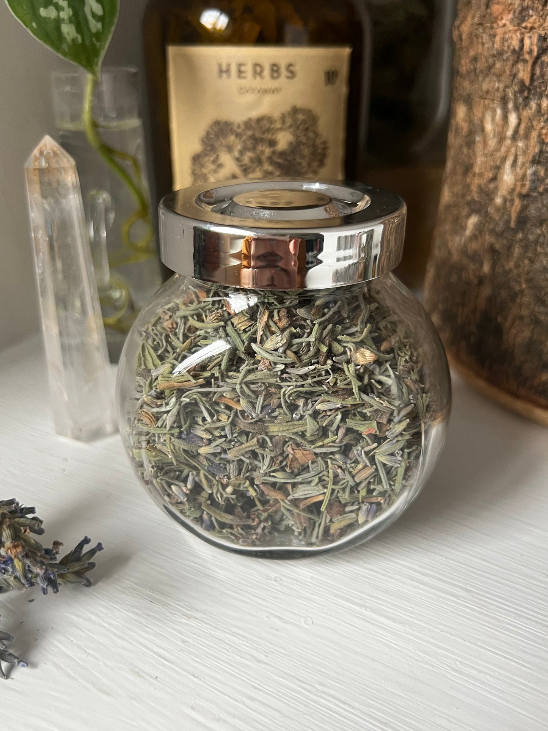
the camera and the plant stem at pixel (126, 178) less than 45 centimeters apart? Yes or no?
=> Yes
Compute the depth of the clear quartz crystal point at pixel (69, 297) in camera coordinates.
=> ~25.2 centimeters
Which object has the greater depth, the silver metal lid at pixel (282, 232) or the gold label at pixel (256, 111)?
=> The gold label
What's the depth of the glass jar at pixel (284, 368) in this frame?
=> ~20.0 centimeters
Let me know the depth of the spot at pixel (415, 128).
=> ~33.8 centimeters
